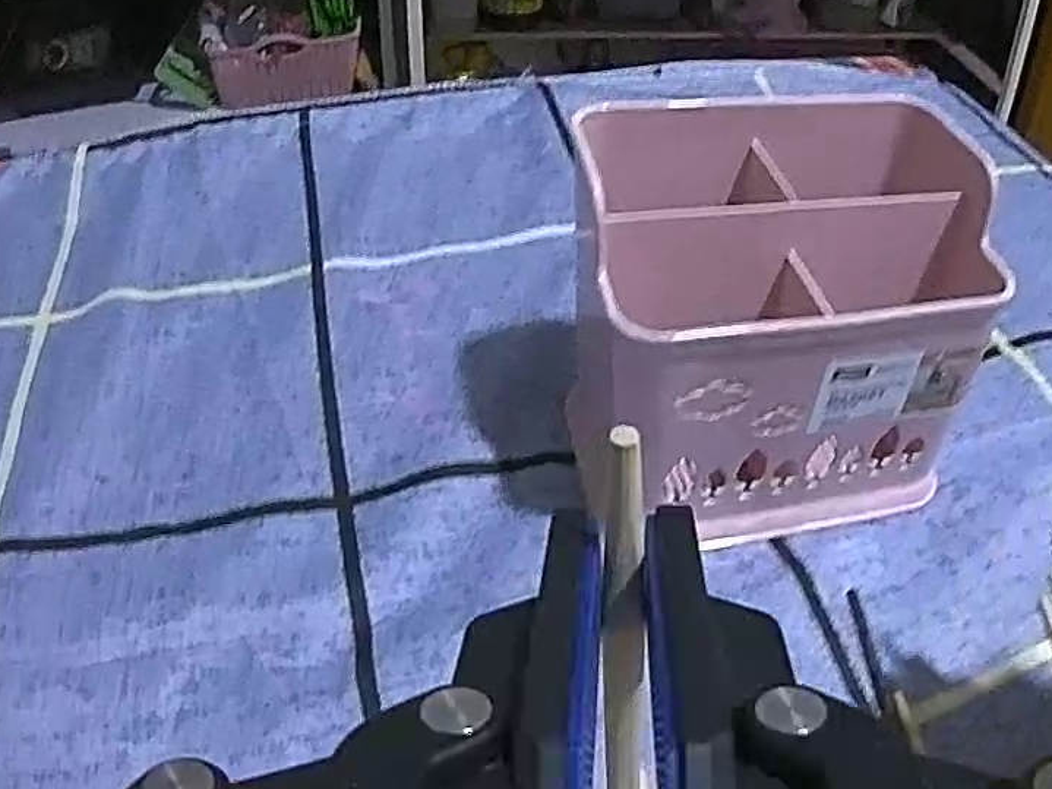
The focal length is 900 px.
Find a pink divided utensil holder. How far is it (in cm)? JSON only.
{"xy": [796, 286], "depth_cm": 31.1}
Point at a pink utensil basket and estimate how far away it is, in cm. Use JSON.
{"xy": [284, 68], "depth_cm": 115.5}
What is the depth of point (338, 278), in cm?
44.9
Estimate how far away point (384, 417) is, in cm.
37.8
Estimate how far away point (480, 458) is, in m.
0.36
